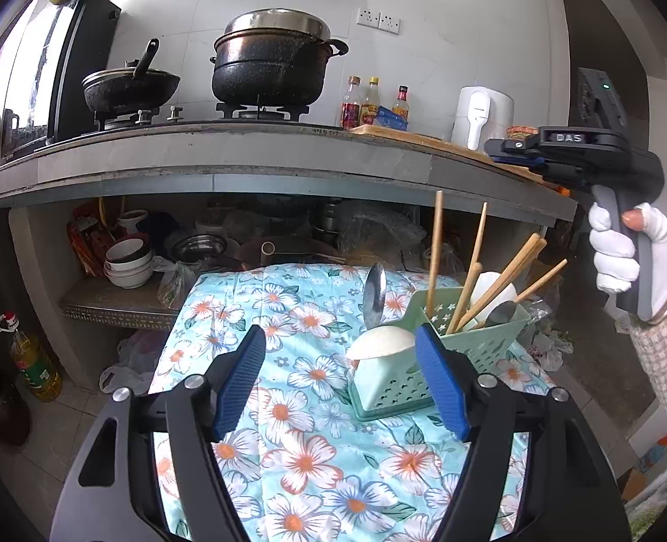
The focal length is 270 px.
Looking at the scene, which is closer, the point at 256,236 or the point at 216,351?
the point at 216,351

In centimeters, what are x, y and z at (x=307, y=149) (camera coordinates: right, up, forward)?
(-4.1, 18.9, 39.1)

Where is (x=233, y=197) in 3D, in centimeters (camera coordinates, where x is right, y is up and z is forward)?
(-33.4, 24.2, 83.0)

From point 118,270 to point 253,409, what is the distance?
601 millimetres

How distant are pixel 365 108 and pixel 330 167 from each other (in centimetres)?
58.4

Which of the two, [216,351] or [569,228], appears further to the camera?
[569,228]

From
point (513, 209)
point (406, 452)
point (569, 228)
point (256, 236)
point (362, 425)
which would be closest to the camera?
point (406, 452)

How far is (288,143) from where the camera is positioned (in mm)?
381

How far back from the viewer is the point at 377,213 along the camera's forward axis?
2.059ft

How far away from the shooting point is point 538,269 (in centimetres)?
98.9

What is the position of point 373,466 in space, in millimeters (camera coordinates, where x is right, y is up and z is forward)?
(38, -196, 217)

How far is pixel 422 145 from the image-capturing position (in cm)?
43.0

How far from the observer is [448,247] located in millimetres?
833

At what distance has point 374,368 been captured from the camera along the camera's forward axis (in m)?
0.24

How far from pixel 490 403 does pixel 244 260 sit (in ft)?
2.17

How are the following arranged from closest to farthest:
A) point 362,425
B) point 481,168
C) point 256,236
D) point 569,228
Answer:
point 362,425 → point 481,168 → point 256,236 → point 569,228

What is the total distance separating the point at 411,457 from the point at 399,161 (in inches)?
17.15

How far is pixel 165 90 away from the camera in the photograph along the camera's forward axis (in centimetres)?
50.1

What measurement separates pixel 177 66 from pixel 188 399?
1.12m

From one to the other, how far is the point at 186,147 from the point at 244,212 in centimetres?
45.3

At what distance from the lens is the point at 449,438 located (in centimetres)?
25.1

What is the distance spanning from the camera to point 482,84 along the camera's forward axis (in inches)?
34.41

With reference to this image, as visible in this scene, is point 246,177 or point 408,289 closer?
point 246,177
